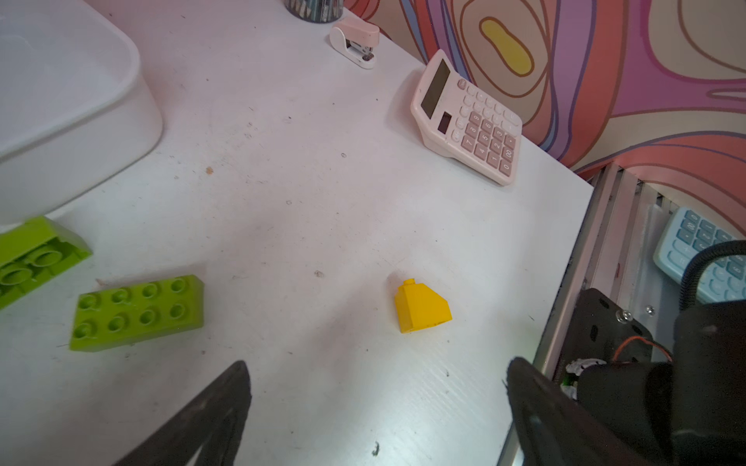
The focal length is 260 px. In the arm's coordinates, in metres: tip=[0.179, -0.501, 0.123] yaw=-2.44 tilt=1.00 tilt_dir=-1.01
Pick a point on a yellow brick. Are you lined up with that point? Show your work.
Yellow brick: at (422, 308)
Where the gripper would land if it went straight down: (339, 385)
Error right in the image ≈ 0.054 m
Error up in the image ≈ 0.044 m
Image right, in the arm's axes = (cos(yaw), sin(yaw)) = (cos(-2.44), sin(-2.44)) = (-0.764, -0.645)
Image up, in the arm's axes = (-sin(yaw), cos(yaw)) = (0.645, -0.764)
Move = error right * image right + error up * image up = 0.054 * (-0.764, -0.645) + 0.044 * (0.645, -0.764) = (-0.013, -0.068) m
Target = tip + move = (0.179, -0.501) + (-0.013, -0.068) = (0.166, -0.569) m
Length of the move = sqrt((-0.013)^2 + (-0.068)^2) = 0.069 m
Lined up (within 0.02 m)? 0.069 >= 0.02, so no
